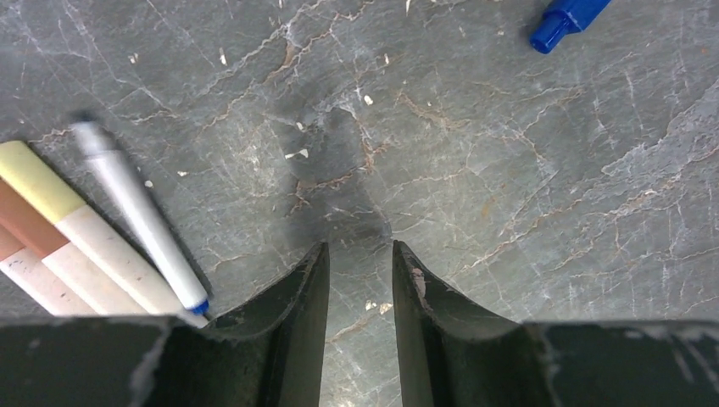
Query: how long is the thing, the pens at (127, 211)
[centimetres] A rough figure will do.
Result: The longest side of the pens at (127, 211) is approximately 9 centimetres.
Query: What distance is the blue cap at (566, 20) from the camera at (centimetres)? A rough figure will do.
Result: From the lens, the blue cap at (566, 20) is about 13 centimetres away.
